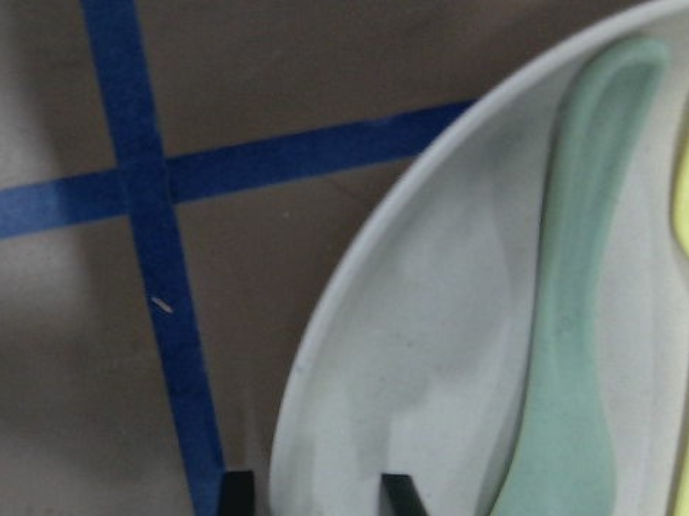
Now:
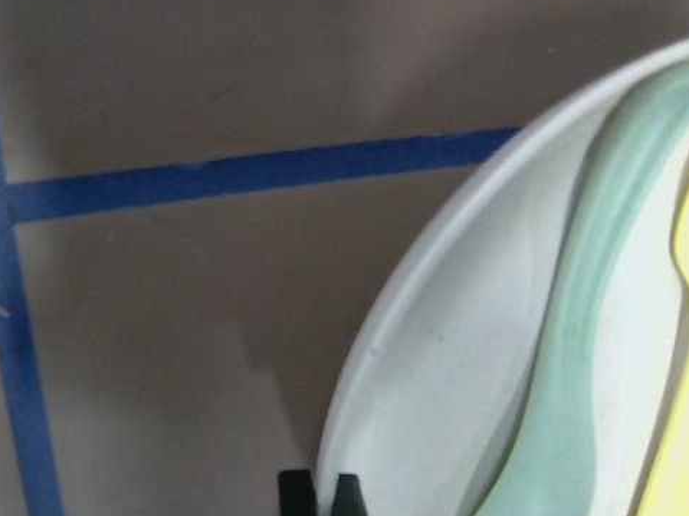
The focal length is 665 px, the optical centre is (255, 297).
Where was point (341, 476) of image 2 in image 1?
on the gripper
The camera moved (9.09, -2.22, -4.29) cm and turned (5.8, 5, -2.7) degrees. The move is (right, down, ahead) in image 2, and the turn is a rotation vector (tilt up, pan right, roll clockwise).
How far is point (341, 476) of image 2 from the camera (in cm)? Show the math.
Match in image 1: it moves with the camera, so can't triangulate
Estimated depth ~ 15.5 cm
